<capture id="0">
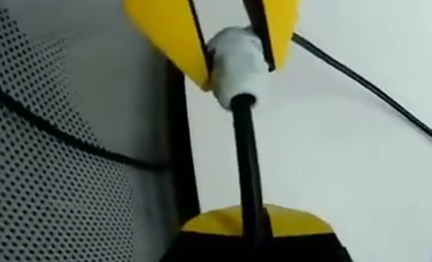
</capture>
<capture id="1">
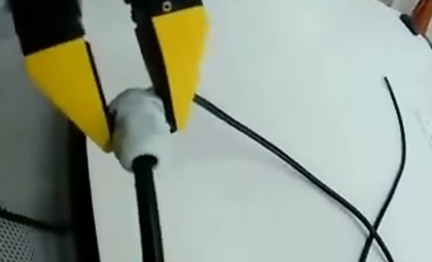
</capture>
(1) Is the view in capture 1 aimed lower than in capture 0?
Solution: No
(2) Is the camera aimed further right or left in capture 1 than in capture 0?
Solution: Right
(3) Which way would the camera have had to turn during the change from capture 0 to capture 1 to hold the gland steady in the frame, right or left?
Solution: Left
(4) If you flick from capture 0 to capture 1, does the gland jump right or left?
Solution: Left
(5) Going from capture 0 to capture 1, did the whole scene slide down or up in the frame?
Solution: Down
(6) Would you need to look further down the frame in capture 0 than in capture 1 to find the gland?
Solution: No
